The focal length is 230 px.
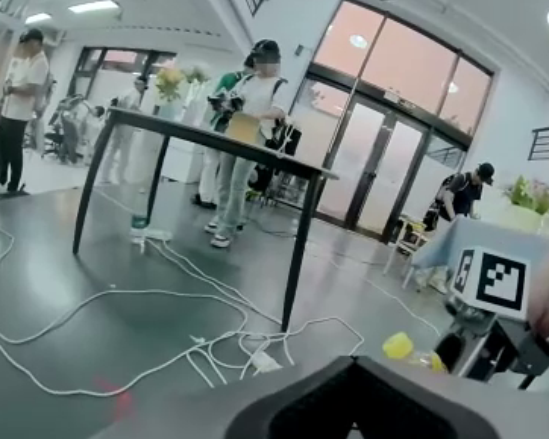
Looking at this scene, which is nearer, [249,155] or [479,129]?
[249,155]

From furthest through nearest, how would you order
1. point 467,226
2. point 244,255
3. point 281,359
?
point 244,255, point 281,359, point 467,226

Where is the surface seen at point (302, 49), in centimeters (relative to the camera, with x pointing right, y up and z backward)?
(30.8, 300.8, -364.8)

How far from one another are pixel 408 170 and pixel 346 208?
56.85 inches

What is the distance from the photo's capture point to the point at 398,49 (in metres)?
3.56

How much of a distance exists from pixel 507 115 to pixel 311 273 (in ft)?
17.01

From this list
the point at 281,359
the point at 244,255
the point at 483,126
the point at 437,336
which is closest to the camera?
the point at 281,359

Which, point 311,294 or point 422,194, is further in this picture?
point 422,194

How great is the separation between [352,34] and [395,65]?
1022 mm

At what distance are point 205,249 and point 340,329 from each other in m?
1.17

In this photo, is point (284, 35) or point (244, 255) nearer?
point (244, 255)

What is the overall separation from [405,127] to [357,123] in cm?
97.1

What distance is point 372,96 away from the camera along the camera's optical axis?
146.90 inches

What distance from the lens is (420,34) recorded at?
3.42m

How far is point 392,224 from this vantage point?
13.075 feet

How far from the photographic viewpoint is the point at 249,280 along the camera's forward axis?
1.42 meters

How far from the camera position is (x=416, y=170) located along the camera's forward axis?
3.81 metres

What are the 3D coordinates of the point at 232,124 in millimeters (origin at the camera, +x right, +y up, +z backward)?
(-191, 406, -1007)

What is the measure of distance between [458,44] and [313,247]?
5180 millimetres

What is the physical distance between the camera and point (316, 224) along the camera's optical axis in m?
3.64

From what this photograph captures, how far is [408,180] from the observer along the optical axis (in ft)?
12.67

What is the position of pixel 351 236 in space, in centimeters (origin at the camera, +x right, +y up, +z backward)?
(115.1, -26.0, -336.4)

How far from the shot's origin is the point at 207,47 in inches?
137.93
